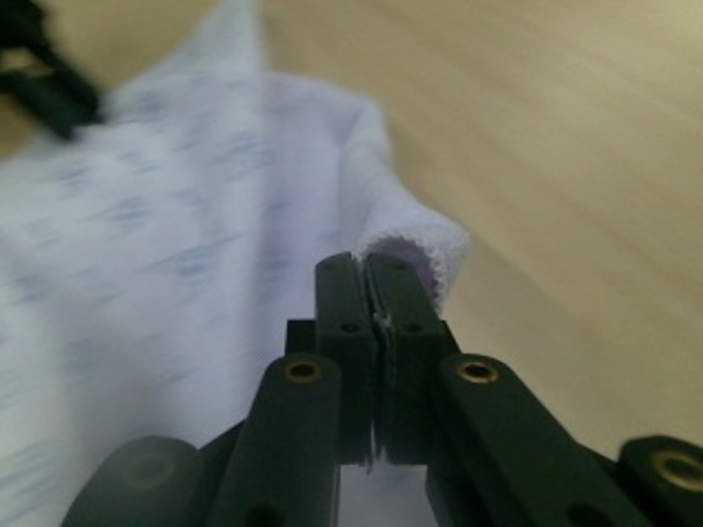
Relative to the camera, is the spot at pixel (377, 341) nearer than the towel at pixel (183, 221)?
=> yes
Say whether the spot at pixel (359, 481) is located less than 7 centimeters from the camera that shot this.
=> no
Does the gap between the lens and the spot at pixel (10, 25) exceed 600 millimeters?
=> no
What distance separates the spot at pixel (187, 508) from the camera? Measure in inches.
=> Roughly 1.9 inches.
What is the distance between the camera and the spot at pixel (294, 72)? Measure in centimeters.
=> 30.0 centimeters, roughly.
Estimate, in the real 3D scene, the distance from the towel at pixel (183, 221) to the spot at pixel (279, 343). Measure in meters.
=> approx 0.087 meters
